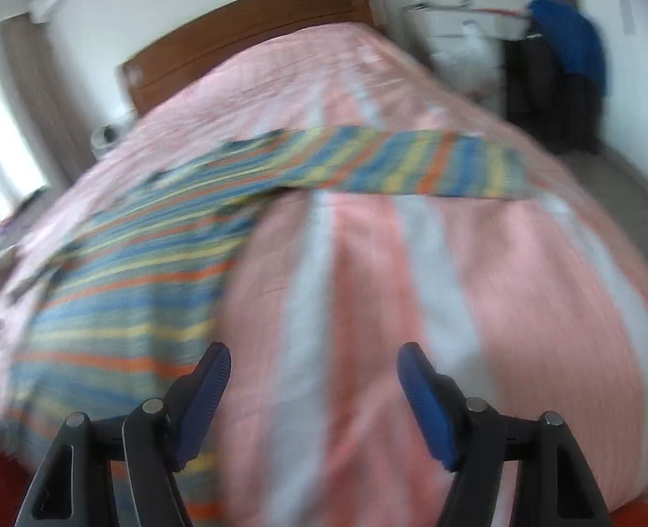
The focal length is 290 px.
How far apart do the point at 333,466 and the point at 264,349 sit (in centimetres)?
8.4

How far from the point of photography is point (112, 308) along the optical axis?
0.718 feet

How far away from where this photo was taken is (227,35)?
141.6cm

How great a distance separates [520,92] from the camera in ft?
4.33

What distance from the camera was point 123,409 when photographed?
5.68 inches

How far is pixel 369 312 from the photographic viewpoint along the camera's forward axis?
0.17 metres

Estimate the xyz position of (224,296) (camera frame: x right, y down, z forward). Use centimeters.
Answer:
(-7.6, 2.5, 21.1)

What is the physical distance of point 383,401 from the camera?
0.13 meters

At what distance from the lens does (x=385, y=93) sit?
0.47 meters

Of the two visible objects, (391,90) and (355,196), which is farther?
(391,90)

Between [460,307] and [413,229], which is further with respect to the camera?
[413,229]

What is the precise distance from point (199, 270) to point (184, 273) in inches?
0.64

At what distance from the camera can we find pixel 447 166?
255mm

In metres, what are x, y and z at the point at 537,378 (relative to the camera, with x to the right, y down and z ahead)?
(0.114, 0.060, 0.113)

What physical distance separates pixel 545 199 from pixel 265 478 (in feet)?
0.92

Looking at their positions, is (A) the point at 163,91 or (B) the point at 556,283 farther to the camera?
(A) the point at 163,91

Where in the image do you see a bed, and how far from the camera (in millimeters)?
(519,277), 155 millimeters

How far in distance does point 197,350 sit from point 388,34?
7.019 ft
